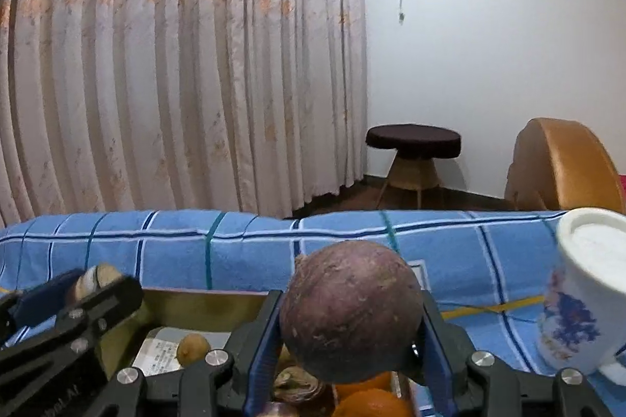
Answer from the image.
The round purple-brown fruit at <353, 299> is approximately four centimetres in width.
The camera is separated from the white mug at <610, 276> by thirteen centimetres.
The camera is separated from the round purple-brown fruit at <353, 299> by eight centimetres.
